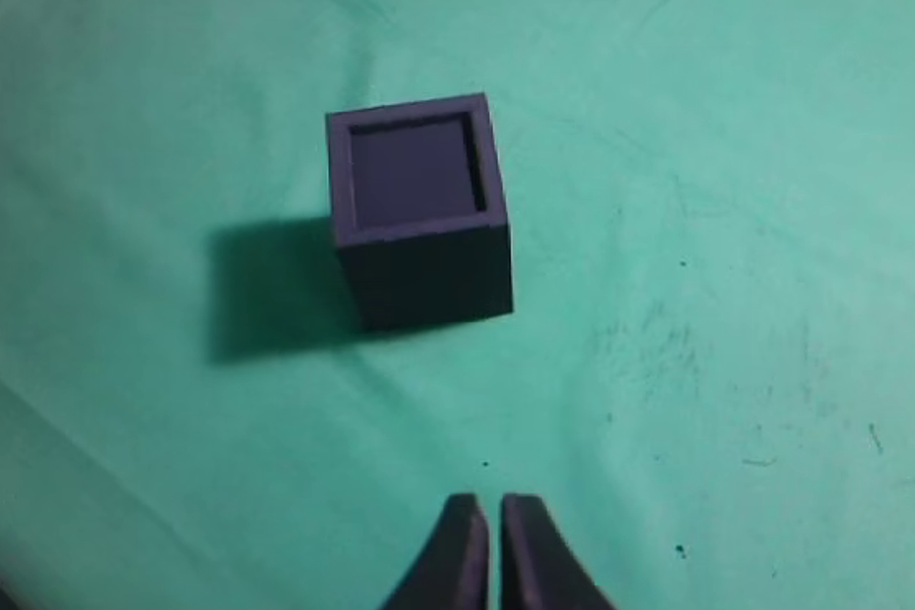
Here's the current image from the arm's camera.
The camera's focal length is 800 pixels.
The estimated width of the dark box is 3.1 inches.
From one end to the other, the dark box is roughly 4.4 inches.
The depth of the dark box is 14.8 inches.
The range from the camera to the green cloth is 18.1 inches.
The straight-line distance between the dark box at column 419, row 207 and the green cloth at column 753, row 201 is 7.9 inches.
